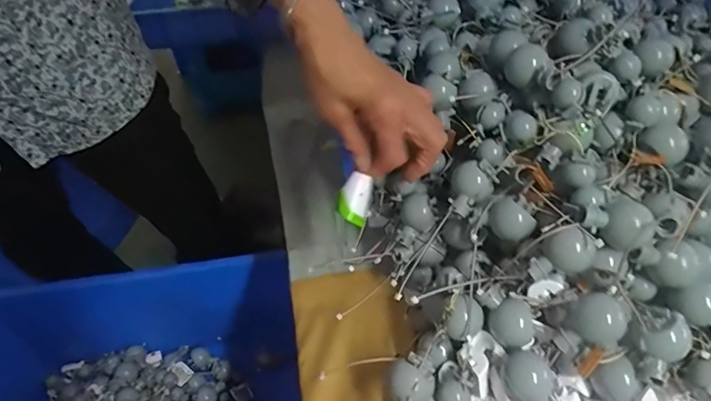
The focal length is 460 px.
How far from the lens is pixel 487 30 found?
0.510m

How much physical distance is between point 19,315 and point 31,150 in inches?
11.33

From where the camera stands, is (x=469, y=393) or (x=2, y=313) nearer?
(x=469, y=393)

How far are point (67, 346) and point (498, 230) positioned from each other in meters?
0.843

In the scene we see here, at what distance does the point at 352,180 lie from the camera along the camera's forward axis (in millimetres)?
400

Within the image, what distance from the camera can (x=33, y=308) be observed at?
0.786 metres

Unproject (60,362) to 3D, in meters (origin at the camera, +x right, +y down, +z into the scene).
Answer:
(-0.560, 0.307, 0.879)

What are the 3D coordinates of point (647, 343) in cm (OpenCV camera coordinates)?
(21.1, 10.3, 33.5)

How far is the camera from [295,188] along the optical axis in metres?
0.607

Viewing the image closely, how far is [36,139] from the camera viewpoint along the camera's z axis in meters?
0.720

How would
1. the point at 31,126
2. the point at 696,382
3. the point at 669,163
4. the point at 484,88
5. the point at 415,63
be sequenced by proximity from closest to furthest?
the point at 696,382 < the point at 669,163 < the point at 484,88 < the point at 415,63 < the point at 31,126

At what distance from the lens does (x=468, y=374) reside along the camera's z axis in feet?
1.197

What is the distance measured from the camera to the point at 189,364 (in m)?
0.827

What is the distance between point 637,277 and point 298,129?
46.0cm

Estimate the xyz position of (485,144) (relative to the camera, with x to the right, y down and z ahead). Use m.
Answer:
(0.116, -0.050, 0.415)

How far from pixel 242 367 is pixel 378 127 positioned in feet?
1.978

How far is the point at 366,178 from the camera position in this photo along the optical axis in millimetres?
403

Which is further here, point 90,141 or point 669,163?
point 90,141

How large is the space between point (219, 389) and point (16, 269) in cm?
91.5

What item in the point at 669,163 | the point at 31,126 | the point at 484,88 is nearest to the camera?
the point at 669,163

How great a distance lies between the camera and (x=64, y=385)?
867 millimetres

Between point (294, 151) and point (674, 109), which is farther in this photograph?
point (294, 151)

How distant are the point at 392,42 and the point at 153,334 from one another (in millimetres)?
708
